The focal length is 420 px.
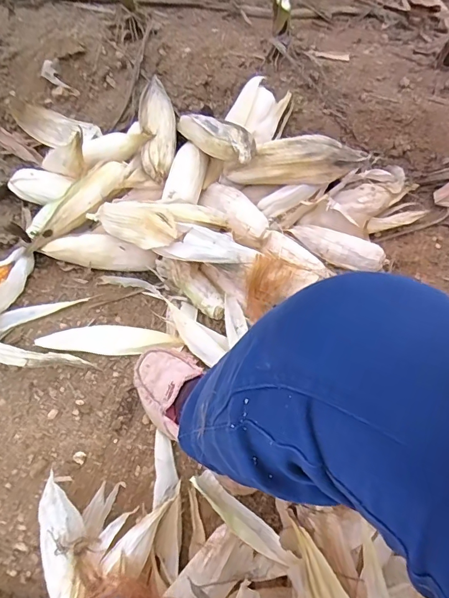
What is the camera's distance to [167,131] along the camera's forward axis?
31.08 inches

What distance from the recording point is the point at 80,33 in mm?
909

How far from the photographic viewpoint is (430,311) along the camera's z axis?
20.9cm

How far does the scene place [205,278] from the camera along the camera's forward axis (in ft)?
2.268

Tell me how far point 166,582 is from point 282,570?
146 mm

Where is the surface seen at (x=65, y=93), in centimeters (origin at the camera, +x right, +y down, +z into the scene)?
(-33.3, -43.1, 88.3)

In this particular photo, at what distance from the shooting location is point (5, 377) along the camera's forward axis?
634 millimetres

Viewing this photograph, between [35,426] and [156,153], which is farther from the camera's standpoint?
[156,153]

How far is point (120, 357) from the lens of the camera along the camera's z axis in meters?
0.650

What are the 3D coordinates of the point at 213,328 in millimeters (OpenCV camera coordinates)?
(-19, 49, 688)

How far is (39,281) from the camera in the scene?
2.386ft

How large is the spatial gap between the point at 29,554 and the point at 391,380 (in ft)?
1.927

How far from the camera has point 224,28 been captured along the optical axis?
101.6cm

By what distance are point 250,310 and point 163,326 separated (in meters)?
0.142

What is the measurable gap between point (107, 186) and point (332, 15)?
726 millimetres

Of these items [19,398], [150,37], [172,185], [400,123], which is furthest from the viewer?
[150,37]

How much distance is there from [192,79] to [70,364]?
0.613 meters

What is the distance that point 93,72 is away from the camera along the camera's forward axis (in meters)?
0.876

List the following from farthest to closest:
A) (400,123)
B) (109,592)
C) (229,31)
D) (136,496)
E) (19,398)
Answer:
1. (229,31)
2. (400,123)
3. (19,398)
4. (136,496)
5. (109,592)

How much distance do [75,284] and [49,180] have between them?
0.781 ft

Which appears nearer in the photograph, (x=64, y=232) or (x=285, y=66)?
(x=64, y=232)

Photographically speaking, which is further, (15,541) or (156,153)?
(156,153)

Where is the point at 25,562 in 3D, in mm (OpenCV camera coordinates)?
(-272, 360, 576)
